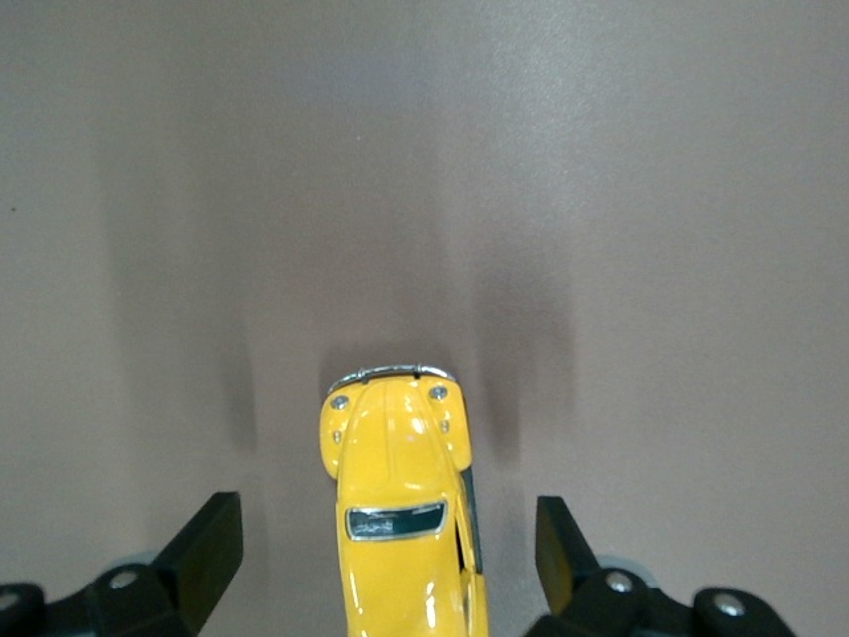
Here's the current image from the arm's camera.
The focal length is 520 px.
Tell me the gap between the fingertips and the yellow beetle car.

about 3.1 cm

